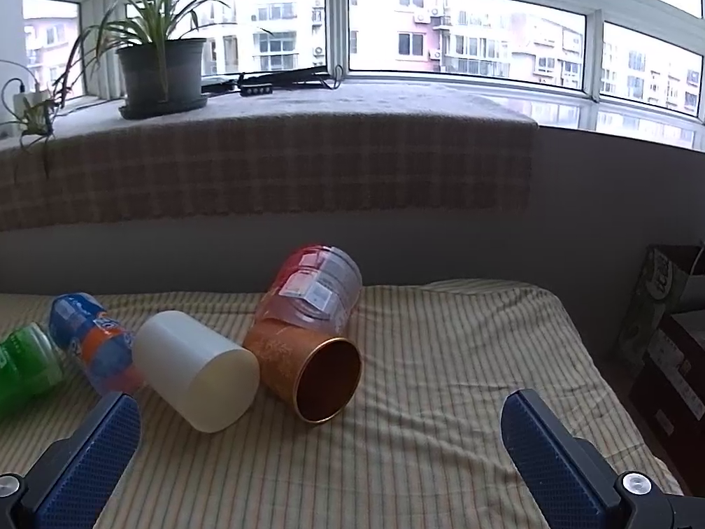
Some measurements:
Across the image, toward the white cup at x=211, y=378, which way does the copper cup at x=328, y=369 need to go? Left or right?
Answer: Left
Does the copper cup at x=328, y=369 measure under 3 cm across?
Answer: No
